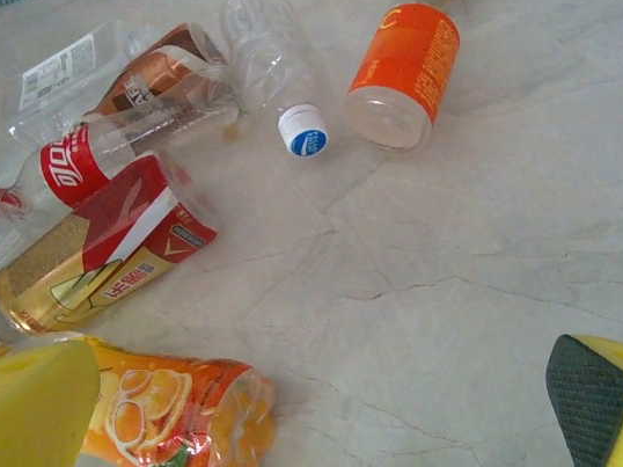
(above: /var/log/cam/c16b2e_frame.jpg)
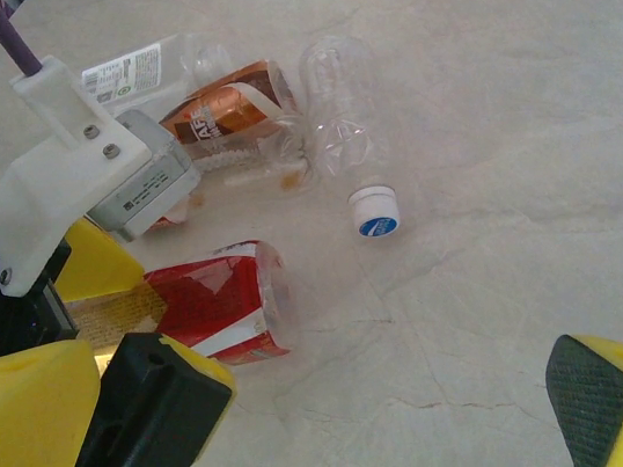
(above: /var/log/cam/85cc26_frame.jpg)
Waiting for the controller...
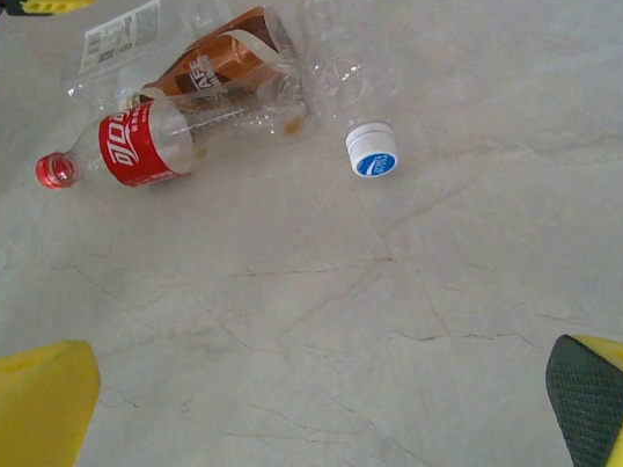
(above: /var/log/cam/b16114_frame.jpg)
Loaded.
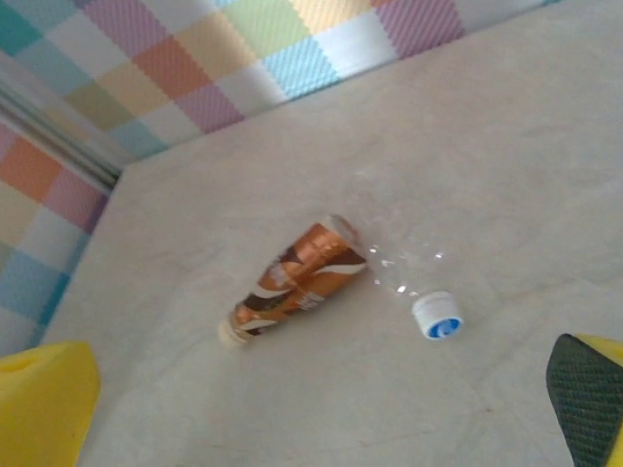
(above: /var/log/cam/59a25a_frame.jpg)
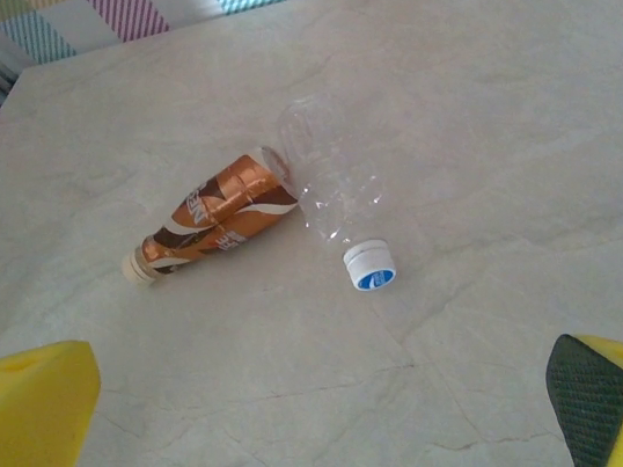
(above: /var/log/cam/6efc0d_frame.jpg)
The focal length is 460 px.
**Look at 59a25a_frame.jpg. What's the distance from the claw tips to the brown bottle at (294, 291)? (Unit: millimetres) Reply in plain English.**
Something like 315 mm.

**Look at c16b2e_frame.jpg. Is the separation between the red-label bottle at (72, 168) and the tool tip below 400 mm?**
yes

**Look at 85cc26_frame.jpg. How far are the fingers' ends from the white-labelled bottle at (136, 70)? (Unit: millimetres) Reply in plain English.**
approx 396 mm

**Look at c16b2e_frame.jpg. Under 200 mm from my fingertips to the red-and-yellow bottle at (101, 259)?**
no

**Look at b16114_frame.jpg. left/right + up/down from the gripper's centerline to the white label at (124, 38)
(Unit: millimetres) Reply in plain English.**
Move 180 mm to the left and 14 mm up to align with the white label at (124, 38).

